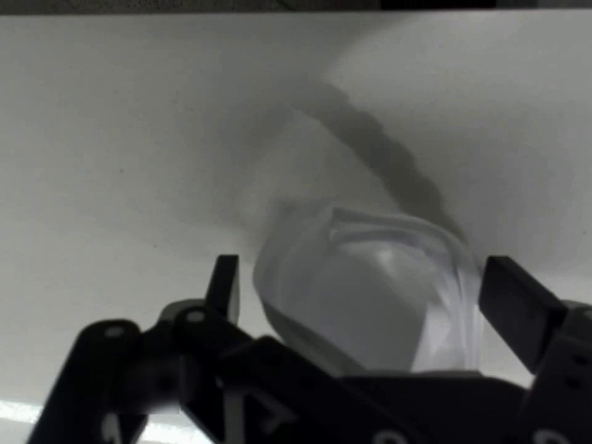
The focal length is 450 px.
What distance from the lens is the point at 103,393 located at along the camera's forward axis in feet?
0.281

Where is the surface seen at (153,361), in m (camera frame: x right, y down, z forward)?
(-0.035, 0.034, 0.109)

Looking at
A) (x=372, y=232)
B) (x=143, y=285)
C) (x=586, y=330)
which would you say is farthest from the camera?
(x=143, y=285)

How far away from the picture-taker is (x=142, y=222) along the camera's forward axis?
0.595 feet

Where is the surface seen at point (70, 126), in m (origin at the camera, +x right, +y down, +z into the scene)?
(-0.094, -0.040, 0.184)

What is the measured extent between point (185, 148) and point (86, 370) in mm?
106

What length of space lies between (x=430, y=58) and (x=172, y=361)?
0.135 metres

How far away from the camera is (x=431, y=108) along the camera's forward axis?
0.168 metres

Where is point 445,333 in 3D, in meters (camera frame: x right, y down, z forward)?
(0.051, 0.038, 0.157)

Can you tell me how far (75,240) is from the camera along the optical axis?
0.606 ft

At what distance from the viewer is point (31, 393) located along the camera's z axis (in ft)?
0.619

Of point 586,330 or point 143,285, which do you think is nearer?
point 586,330

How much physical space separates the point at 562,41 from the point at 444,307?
101 mm

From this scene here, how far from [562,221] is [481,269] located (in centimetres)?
3.2

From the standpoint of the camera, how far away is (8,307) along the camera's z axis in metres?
0.189

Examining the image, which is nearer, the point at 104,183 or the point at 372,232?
the point at 372,232

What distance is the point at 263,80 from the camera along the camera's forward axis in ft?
0.572

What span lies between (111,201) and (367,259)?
105 mm

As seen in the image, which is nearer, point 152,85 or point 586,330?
point 586,330

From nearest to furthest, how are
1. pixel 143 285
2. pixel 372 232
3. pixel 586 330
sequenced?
pixel 586 330, pixel 372 232, pixel 143 285

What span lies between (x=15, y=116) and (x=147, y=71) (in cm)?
6.1

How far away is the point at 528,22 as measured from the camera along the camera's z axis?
6.44 inches

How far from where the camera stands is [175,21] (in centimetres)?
17.7
